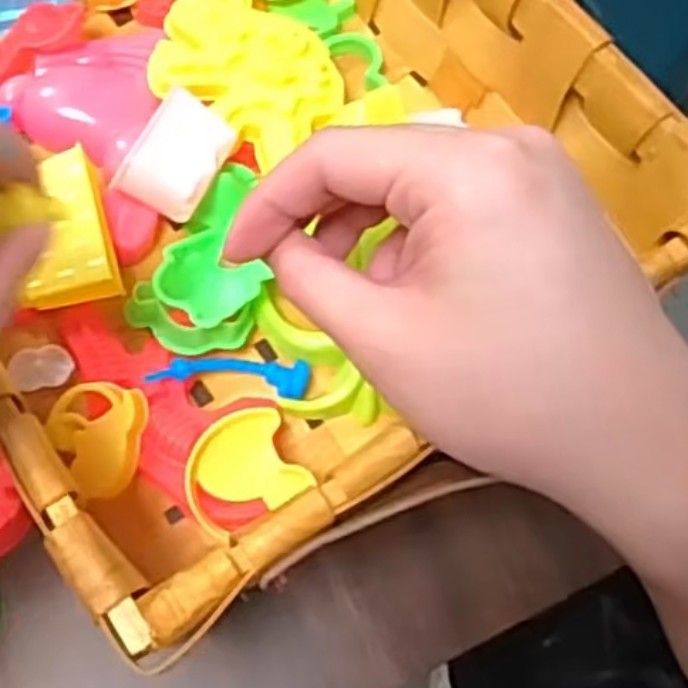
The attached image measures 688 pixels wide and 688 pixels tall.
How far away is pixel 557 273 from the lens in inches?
8.89

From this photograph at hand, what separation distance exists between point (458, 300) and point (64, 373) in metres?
0.176

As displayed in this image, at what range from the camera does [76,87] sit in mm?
379

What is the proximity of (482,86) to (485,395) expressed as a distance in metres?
0.190

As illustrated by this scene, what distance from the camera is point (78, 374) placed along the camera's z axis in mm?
347

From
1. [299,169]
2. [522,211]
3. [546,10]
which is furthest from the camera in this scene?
[546,10]

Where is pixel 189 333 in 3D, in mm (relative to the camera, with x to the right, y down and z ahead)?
(-56, -4, 343)

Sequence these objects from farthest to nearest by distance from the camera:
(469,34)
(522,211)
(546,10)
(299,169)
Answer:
1. (469,34)
2. (546,10)
3. (299,169)
4. (522,211)

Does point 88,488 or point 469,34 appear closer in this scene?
point 88,488

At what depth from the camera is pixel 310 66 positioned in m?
0.386

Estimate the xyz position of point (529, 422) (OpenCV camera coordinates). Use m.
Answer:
(0.044, 0.018, 0.235)

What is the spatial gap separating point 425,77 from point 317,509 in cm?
22.8

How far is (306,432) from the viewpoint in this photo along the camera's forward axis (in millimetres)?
355

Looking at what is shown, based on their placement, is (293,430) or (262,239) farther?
(293,430)

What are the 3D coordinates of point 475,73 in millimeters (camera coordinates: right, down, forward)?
(54, -111, 381)

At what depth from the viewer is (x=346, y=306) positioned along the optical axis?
0.833 feet

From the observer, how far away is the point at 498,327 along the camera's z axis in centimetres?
22.8

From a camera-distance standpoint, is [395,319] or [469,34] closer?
[395,319]

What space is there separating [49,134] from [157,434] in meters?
0.141

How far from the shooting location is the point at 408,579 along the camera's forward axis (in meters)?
0.349

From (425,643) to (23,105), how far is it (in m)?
0.256

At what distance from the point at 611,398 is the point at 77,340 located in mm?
198

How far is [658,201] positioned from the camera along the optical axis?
332 mm
